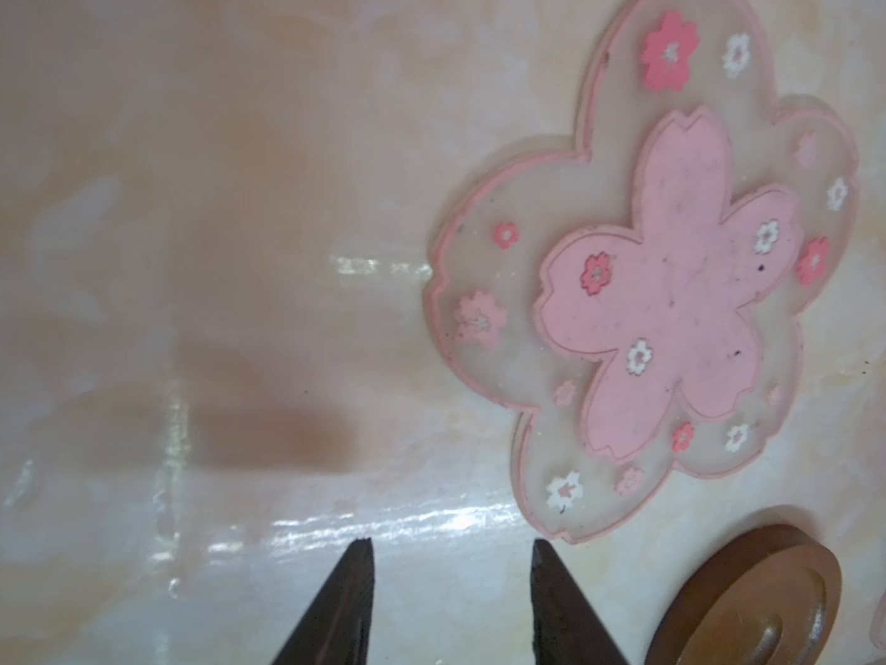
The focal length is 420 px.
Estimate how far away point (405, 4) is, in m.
0.087
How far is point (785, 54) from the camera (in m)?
0.124
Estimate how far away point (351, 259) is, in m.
0.096
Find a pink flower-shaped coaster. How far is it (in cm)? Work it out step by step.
Pixel: (633, 258)
Opposite edges: (516, 433), (807, 98)
Apparent size = √((807 − 516)² + (433 − 98)²) = 444 px
Physical size ≈ 13.2 cm
Depth = focal length × physical size / apparent size = 420 × 13.2 / 444 = 12.5 cm
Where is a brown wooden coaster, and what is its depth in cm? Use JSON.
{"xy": [746, 625], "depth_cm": 18.4}
